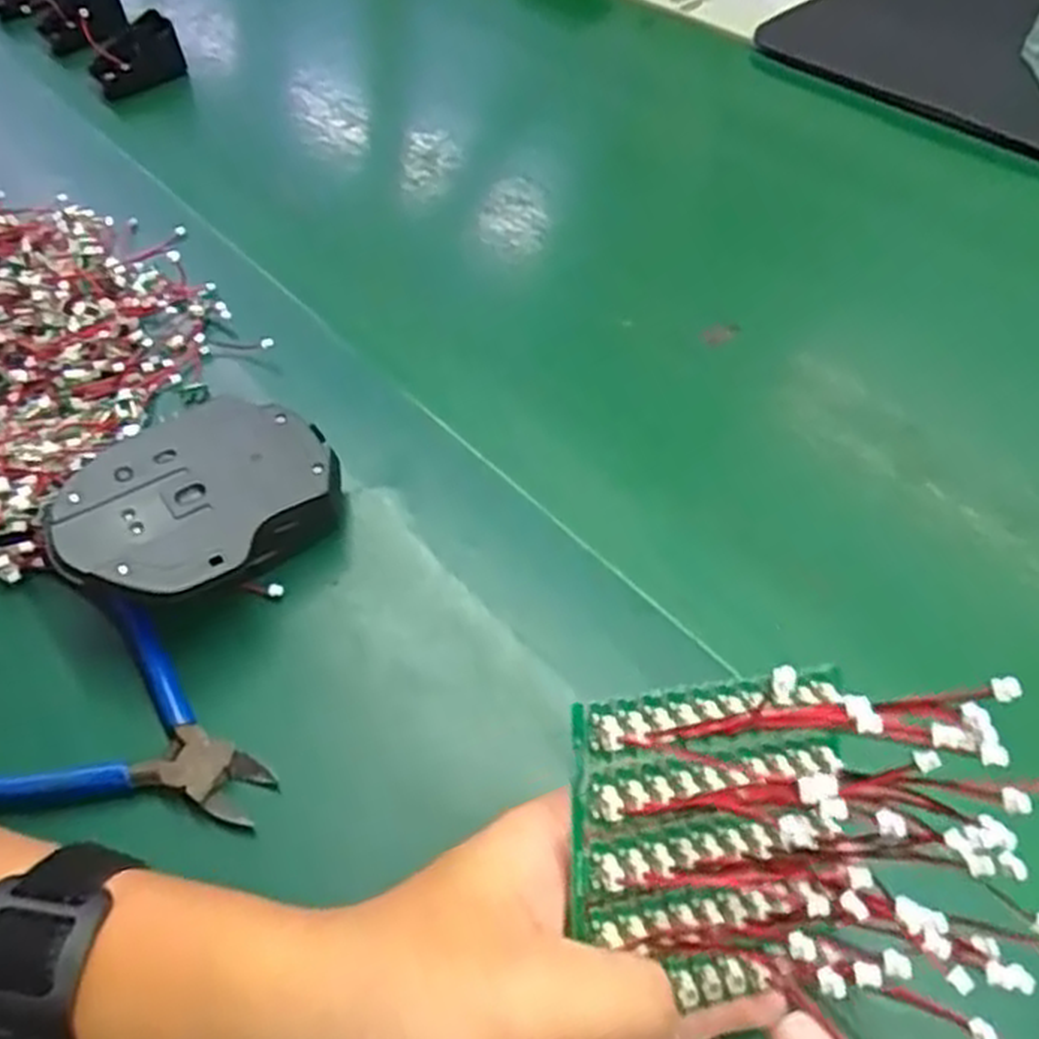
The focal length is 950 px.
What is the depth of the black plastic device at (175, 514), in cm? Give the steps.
Edge pixels: (57, 571), (325, 438)
True span ≈ 12.2 cm
Span in pixels = √((325 − 57)² + (571 − 438)²) = 299 px
Depth = focal length × true span / span in pixels = 950 × 12.2 / 299 = 38.8 cm
